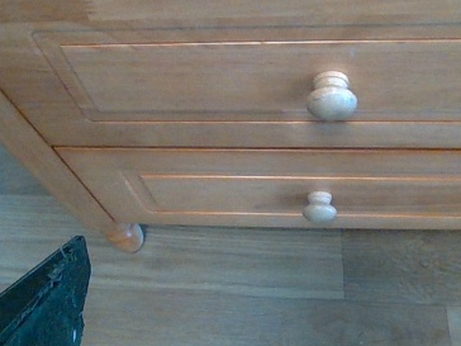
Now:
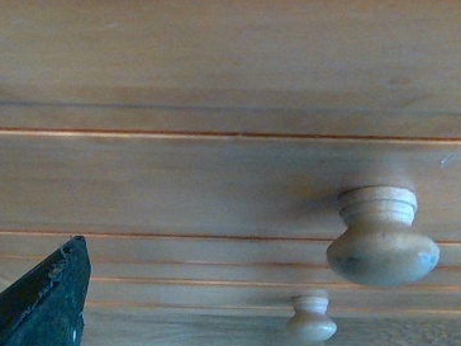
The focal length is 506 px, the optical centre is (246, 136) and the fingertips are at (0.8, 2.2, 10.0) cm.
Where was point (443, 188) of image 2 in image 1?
[357, 71]
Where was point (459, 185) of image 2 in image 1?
[364, 69]
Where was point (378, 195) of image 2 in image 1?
[327, 74]
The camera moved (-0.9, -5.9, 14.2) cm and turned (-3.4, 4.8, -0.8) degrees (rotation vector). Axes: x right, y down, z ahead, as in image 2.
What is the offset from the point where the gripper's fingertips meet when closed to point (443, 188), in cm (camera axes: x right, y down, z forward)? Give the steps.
Match in image 1: (357, 71)
Lens distortion: small
With the camera's turn undone = (357, 71) rotated by (3.4, -4.8, 0.8) degrees = (315, 43)
Shift in y = 43 - 188 = -145 px
Pixels from centre = 43 - 136 = -93 px
Depth = (focal length · move down - pixels from centre · move ahead) / shift = (506 · (-5.9) - (-93) · 14.2) / (-145) = (-2985.4 - (-1320.6)) / (-145) = -1664.8 / (-145) = 11.5 cm
Right of the camera = (x - centre x) · depth / focal length = (443 - 246) · 11.5 / 506 = 4.5 cm
Down from the camera = (y - centre y) · depth / focal length = (188 - 136) · 11.5 / 506 = 1.2 cm
From the fingertips = (right, down, depth) - fingertips = (4.5, 1.2, 11.5) - (0.8, 2.2, 10.0) = (3.7, -1.0, 1.5) cm
Is that point where the fingertips would close? no
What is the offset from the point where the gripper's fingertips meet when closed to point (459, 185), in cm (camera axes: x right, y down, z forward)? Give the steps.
Match in image 1: (364, 69)
Lens distortion: small
With the camera's turn undone = (364, 69) rotated by (3.4, -4.8, 0.8) degrees = (322, 41)
Shift in y = 41 - 185 = -144 px
Pixels from centre = 41 - 136 = -95 px
Depth = (focal length · move down - pixels from centre · move ahead) / shift = (506 · (-5.9) - (-95) · 14.2) / (-144) = (-2985.4 - (-1349)) / (-144) = -1636.4 / (-144) = 11.4 cm
Right of the camera = (x - centre x) · depth / focal length = (459 - 246) · 11.4 / 506 = 4.8 cm
Down from the camera = (y - centre y) · depth / focal length = (185 - 136) · 11.4 / 506 = 1.1 cm
From the fingertips = (right, down, depth) - fingertips = (4.8, 1.1, 11.4) - (0.8, 2.2, 10.0) = (4.0, -1.1, 1.4) cm
Is that point where the fingertips would close? no
